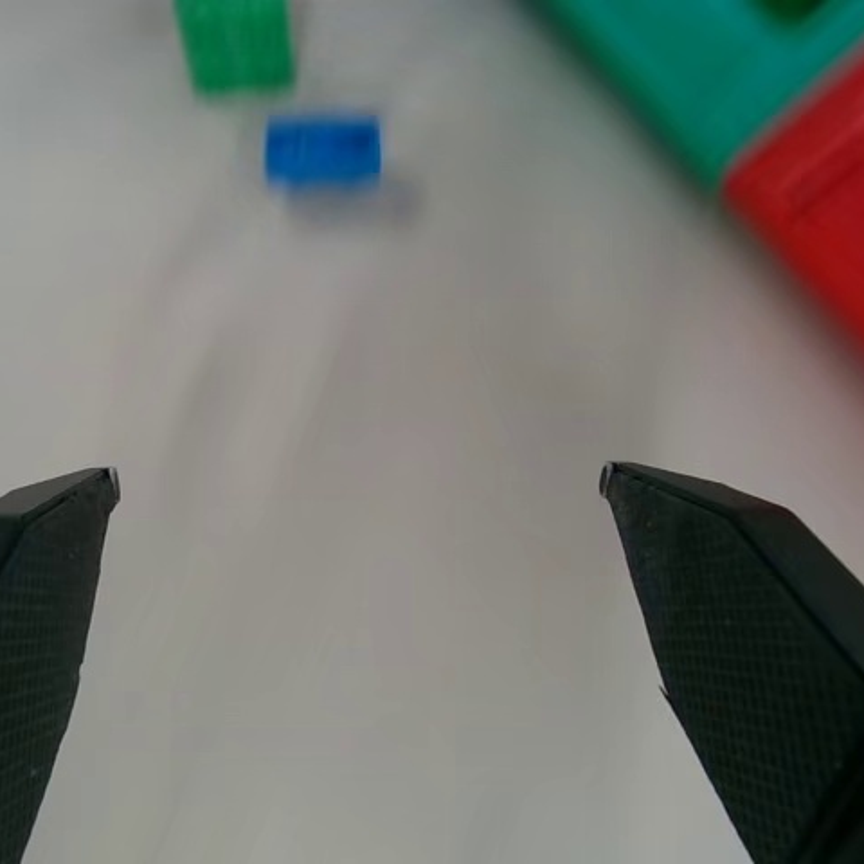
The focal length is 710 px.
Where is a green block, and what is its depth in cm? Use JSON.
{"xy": [238, 40], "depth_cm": 20.5}
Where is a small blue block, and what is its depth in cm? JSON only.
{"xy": [310, 152], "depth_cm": 19.3}
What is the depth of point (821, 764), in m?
0.060
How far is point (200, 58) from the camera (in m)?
0.209
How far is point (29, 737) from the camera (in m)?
0.071
